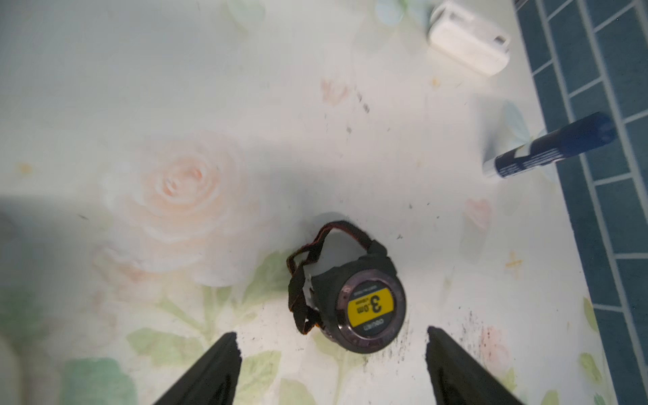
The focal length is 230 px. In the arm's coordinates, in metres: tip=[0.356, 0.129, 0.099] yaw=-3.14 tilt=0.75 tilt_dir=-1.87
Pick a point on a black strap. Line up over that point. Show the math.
Black strap: pixel (307, 315)
Going straight down, the gripper lands at: (304, 314)
Error right in the picture ≈ 0.003 m
Error up in the picture ≈ -0.003 m
Picture right, in the arm's axes = (cos(yaw), sin(yaw)) = (cos(-3.14), sin(-3.14)) = (-1.000, -0.002)
Picture up, in the arm's axes = (-sin(yaw), cos(yaw)) = (0.002, -1.000)
Move = error right × picture right + error up × picture up = 0.003 × (-1.000, -0.002) + (-0.003) × (0.002, -1.000) = (-0.003, 0.003) m
New position = tip + move = (0.356, 0.129) + (-0.003, 0.003) = (0.353, 0.132) m
Distance to move = √((-0.003)² + 0.003²) = 0.004 m
Lined up to begin with (within 0.02 m)? 0.004 < 0.02, so yes
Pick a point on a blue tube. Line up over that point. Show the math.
Blue tube: pixel (588, 134)
Going straight down, the gripper lands at: (304, 314)
Error right in the picture ≈ 0.218 m
Error up in the picture ≈ 0.128 m
Picture right, in the arm's axes = (cos(yaw), sin(yaw)) = (cos(-3.14), sin(-3.14)) = (-1.000, -0.002)
Picture up, in the arm's axes = (-sin(yaw), cos(yaw)) = (0.002, -1.000)
Move = error right × picture right + error up × picture up = 0.218 × (-1.000, -0.002) + 0.128 × (0.002, -1.000) = (-0.218, -0.128) m
New position = tip + move = (0.356, 0.129) + (-0.218, -0.128) = (0.138, 0.001) m
Distance to move = √((-0.218)² + (-0.128)²) = 0.253 m
Lined up to begin with (within 0.02 m)? 0.253 ≥ 0.02, so no
